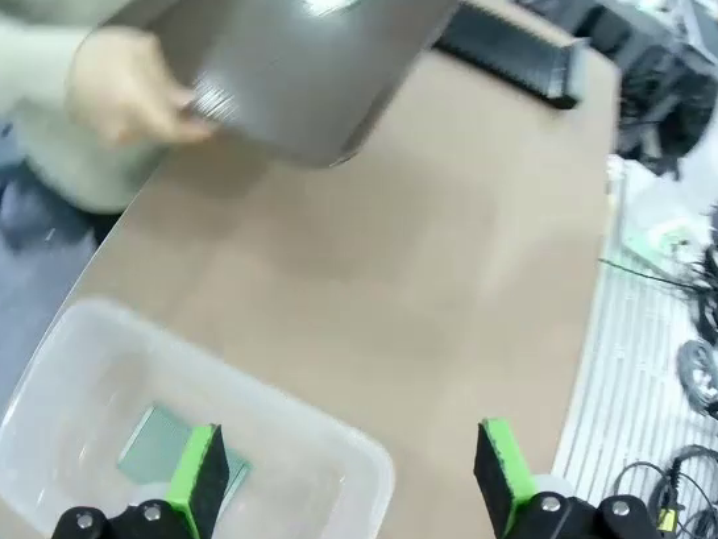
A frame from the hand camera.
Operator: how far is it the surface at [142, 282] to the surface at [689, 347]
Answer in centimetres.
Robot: 95.8 cm
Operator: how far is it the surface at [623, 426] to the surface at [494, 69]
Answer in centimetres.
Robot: 64.5 cm
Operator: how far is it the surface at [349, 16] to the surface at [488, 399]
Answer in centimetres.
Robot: 44.6 cm
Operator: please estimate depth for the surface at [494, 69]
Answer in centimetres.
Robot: 73.8 cm
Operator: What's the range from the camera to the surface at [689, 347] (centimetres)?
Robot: 78.2 cm
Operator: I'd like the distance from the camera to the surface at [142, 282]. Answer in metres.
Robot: 0.494 m
